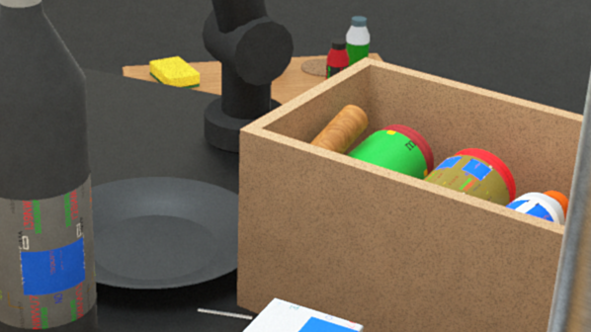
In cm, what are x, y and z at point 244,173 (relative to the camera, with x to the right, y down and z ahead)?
(-4.2, 0.6, 96.1)

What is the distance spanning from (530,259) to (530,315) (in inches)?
1.81

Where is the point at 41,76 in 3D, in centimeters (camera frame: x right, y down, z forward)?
(-18.2, -6.4, 82.8)

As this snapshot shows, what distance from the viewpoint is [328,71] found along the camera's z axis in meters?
2.267

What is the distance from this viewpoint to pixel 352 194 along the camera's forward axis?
90.5 centimetres

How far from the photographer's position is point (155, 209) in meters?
1.155

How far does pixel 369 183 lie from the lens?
892mm

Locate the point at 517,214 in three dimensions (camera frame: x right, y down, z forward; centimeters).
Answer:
(15.7, 3.5, 83.6)

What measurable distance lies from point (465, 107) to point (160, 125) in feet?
1.415

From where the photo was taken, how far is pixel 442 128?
1.063 metres

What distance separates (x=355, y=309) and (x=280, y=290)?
7.4 centimetres

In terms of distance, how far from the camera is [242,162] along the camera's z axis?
957mm

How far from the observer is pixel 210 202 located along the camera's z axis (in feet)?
3.792

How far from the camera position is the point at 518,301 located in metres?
0.855

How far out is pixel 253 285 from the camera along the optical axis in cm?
100.2

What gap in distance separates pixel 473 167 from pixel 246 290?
220 mm

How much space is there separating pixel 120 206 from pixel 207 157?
0.155m
